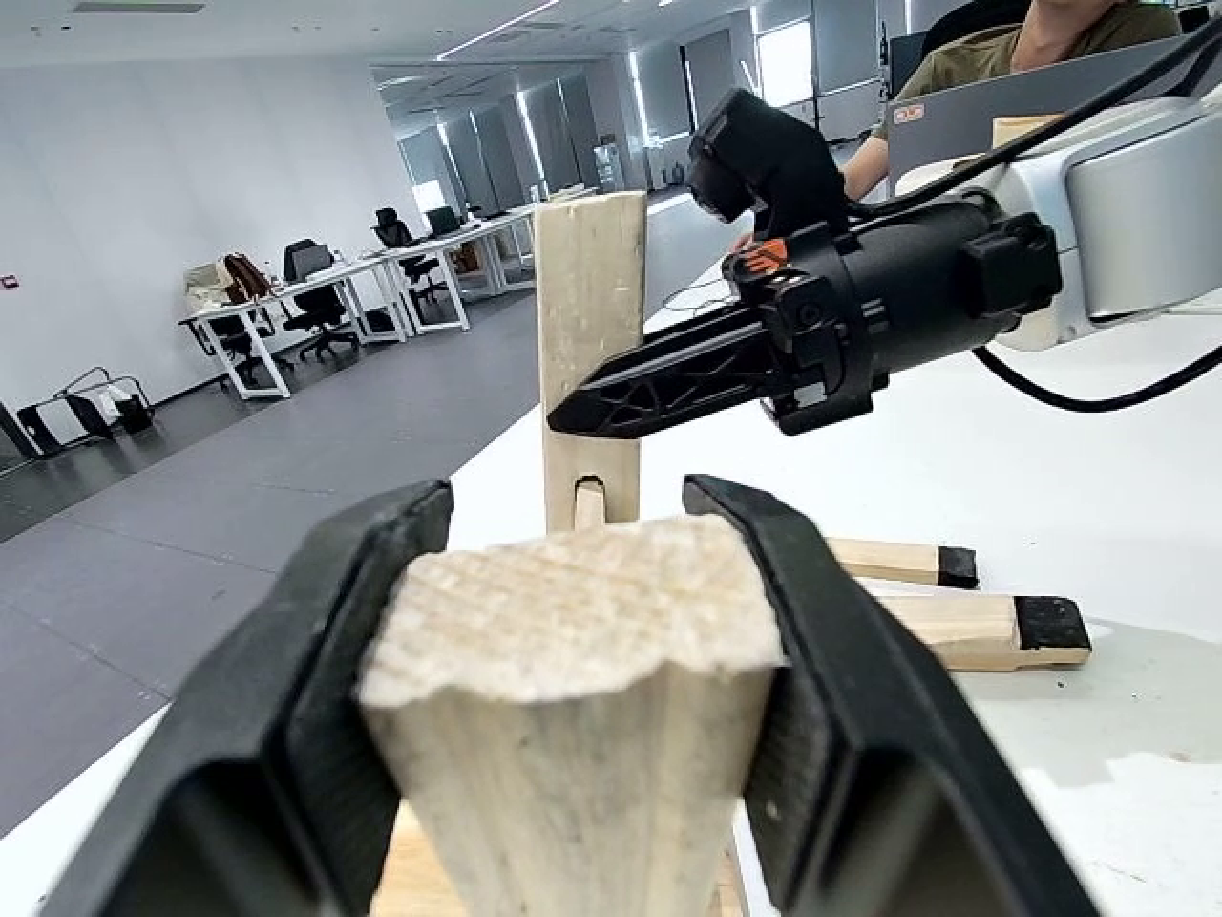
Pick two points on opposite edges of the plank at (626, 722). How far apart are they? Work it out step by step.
Physical size ≈ 4.1 cm
Edges: (380, 748), (763, 708)
Apparent size = √((763 - 380)² + (748 - 708)²) = 385 px
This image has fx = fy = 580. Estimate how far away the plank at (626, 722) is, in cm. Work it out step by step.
Depth = focal length × physical size / apparent size = 580 × 4.1 / 385 = 6.2 cm
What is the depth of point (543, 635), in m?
0.063
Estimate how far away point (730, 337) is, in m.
0.191
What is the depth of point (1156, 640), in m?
0.261
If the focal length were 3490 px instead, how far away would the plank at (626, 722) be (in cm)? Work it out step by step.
Depth = focal length × physical size / apparent size = 3490 × 4.1 / 385 = 37.2 cm
